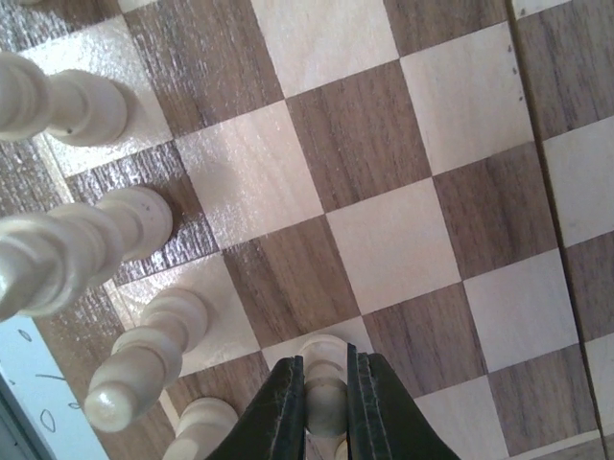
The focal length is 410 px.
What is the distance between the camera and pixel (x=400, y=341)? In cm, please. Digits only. 12
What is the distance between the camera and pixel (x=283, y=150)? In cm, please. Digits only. 11
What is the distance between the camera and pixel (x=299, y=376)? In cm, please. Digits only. 8
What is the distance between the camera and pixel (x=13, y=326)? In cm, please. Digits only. 14
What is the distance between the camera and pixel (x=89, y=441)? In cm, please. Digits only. 15
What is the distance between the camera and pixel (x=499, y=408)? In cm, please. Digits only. 12
